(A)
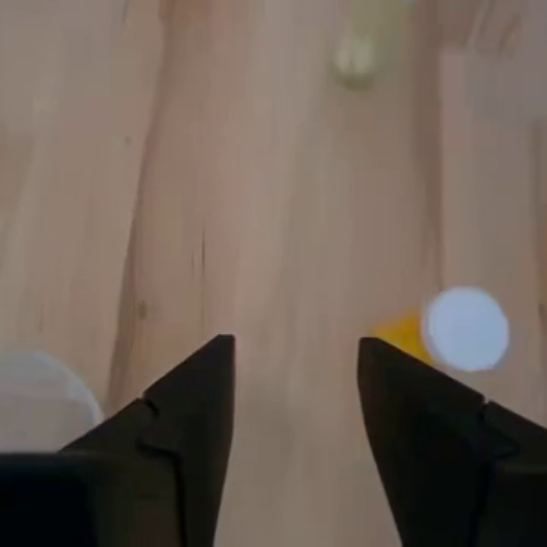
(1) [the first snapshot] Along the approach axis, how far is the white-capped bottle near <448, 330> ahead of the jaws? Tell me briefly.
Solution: I'd say 3.9 centimeters.
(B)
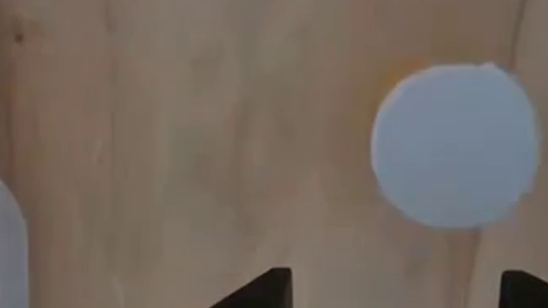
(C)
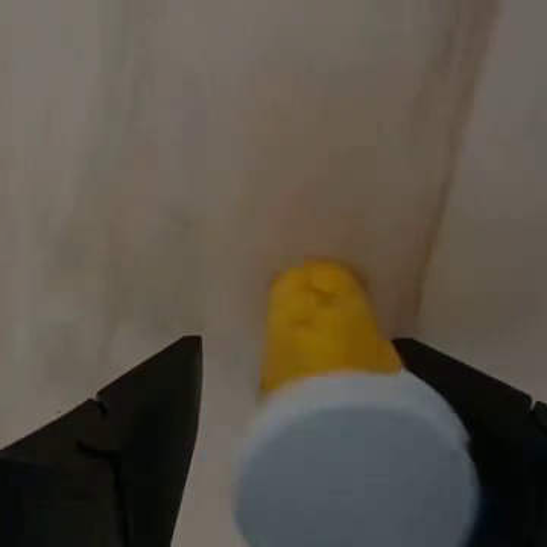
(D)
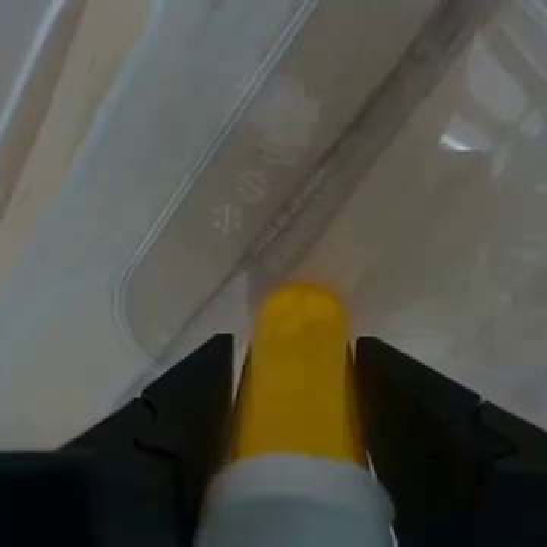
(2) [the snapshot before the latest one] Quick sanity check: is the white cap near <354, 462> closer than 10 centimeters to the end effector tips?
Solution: yes
